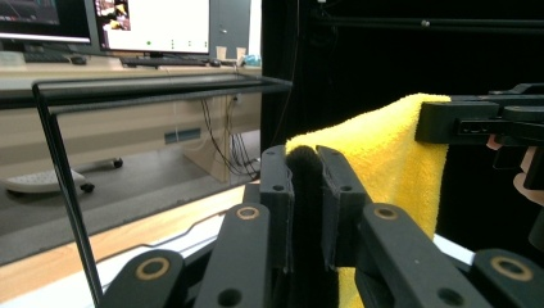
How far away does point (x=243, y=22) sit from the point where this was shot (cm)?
529.7
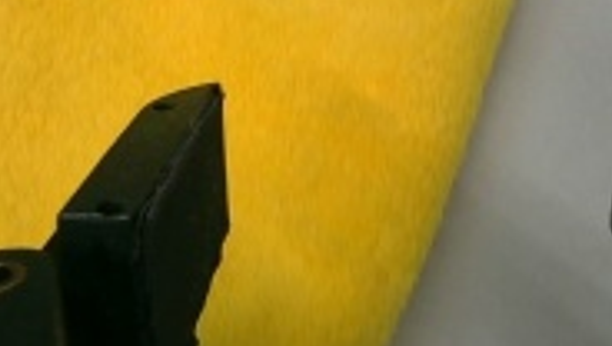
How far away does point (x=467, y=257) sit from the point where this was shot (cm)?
14.2
